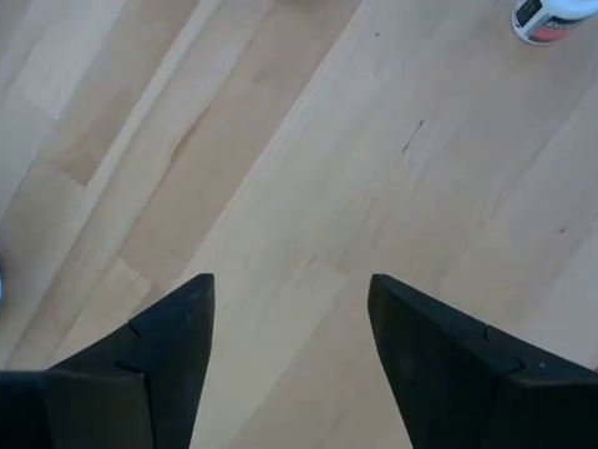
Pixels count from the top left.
**Can you tell me the distance from the gripper's fingers to the white bottle (cm)? Number only.**
21.3

